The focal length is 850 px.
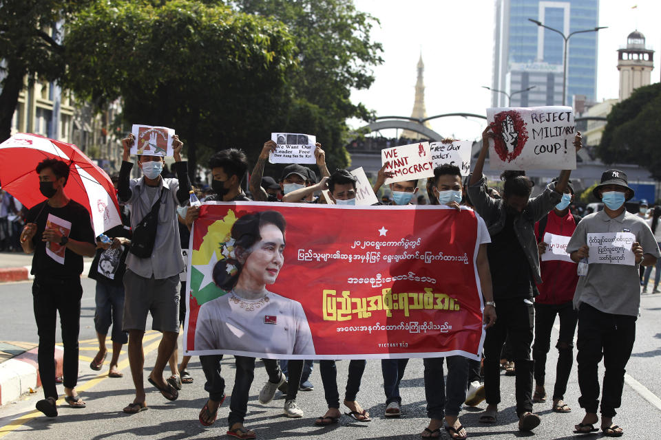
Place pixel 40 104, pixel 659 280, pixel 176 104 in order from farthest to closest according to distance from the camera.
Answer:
pixel 40 104 → pixel 176 104 → pixel 659 280

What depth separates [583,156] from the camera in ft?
259

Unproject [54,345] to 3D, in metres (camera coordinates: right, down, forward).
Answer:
(-2.15, 0.98, 6.58)

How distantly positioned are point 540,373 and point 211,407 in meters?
3.07

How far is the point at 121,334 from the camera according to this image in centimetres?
816

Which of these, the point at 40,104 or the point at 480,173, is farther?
the point at 40,104

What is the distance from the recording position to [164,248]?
22.2ft

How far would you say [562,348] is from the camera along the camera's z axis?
704 cm

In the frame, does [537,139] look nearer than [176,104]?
Yes

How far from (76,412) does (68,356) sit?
1.48 feet

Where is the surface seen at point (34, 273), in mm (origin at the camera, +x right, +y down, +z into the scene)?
(-2326, 419, 6637)

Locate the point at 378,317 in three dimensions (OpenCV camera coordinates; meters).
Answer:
(0.35, 0.72, 6.23)

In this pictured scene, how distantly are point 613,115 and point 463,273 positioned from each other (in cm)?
6555

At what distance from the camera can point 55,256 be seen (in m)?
6.51

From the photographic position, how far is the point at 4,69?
26859mm

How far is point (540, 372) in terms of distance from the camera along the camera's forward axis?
24.6 feet

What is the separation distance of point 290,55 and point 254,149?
5.02 meters

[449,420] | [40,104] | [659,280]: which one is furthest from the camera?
[40,104]

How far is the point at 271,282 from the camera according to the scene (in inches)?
241

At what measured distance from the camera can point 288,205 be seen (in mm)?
6316

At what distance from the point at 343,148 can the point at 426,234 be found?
32213mm

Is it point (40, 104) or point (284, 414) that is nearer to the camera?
point (284, 414)

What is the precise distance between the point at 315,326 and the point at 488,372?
4.76 feet
